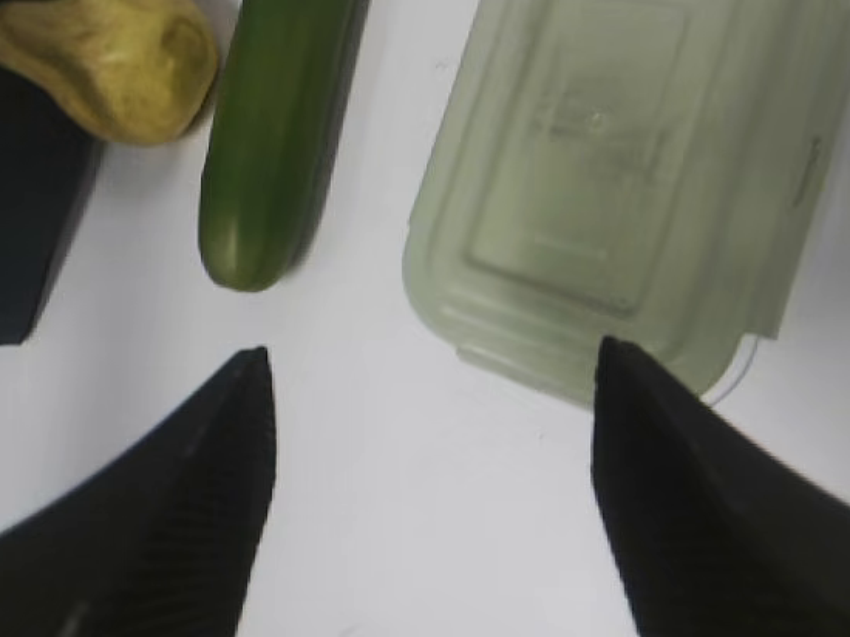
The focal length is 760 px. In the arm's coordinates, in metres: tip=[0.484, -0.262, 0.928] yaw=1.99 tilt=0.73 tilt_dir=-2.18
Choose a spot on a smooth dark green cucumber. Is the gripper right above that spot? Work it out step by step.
Smooth dark green cucumber: pixel (283, 87)
Spot straight below the gripper: (564, 386)
Offset right in the picture ≈ -0.110 m
Offset up in the picture ≈ 0.111 m
Picture right, in the arm's axes = (cos(yaw), sin(yaw)) = (cos(1.99), sin(1.99)) = (-0.407, 0.913)
Picture up, in the arm's axes = (-sin(yaw), cos(yaw)) = (-0.913, -0.407)
Move = offset right * picture right + offset up * picture up = -0.110 * (-0.407, 0.913) + 0.111 * (-0.913, -0.407) = (-0.057, -0.146) m
Goal = tip + move = (0.484, -0.262) + (-0.057, -0.146) = (0.427, -0.408) m
Length of the move = sqrt((-0.057)^2 + (-0.146)^2) = 0.157 m
Lined up (within 0.02 m)? 0.157 >= 0.02, so no
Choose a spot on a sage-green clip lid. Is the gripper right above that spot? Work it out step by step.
Sage-green clip lid: pixel (637, 144)
Spot straight below the gripper: (564, 386)
Offset right in the picture ≈ 0.023 m
Offset up in the picture ≈ 0.062 m
Picture right, in the arm's axes = (cos(yaw), sin(yaw)) = (cos(1.99), sin(1.99)) = (-0.407, 0.913)
Picture up, in the arm's axes = (-sin(yaw), cos(yaw)) = (-0.913, -0.407)
Move = offset right * picture right + offset up * picture up = 0.023 * (-0.407, 0.913) + 0.062 * (-0.913, -0.407) = (-0.066, -0.004) m
Goal = tip + move = (0.484, -0.262) + (-0.066, -0.004) = (0.418, -0.266) m
Length of the move = sqrt((-0.066)^2 + (-0.004)^2) = 0.066 m
Lined up (within 0.02 m)? 0.066 >= 0.02, so no
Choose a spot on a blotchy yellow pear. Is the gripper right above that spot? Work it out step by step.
Blotchy yellow pear: pixel (104, 57)
Spot straight below the gripper: (564, 386)
Offset right in the picture ≈ -0.182 m
Offset up in the picture ≈ 0.128 m
Picture right, in the arm's axes = (cos(yaw), sin(yaw)) = (cos(1.99), sin(1.99)) = (-0.407, 0.913)
Picture up, in the arm's axes = (-sin(yaw), cos(yaw)) = (-0.913, -0.407)
Move = offset right * picture right + offset up * picture up = -0.182 * (-0.407, 0.913) + 0.128 * (-0.913, -0.407) = (-0.043, -0.218) m
Goal = tip + move = (0.484, -0.262) + (-0.043, -0.218) = (0.441, -0.480) m
Length of the move = sqrt((-0.043)^2 + (-0.218)^2) = 0.222 m
Lined up (within 0.02 m)? 0.222 >= 0.02, so no
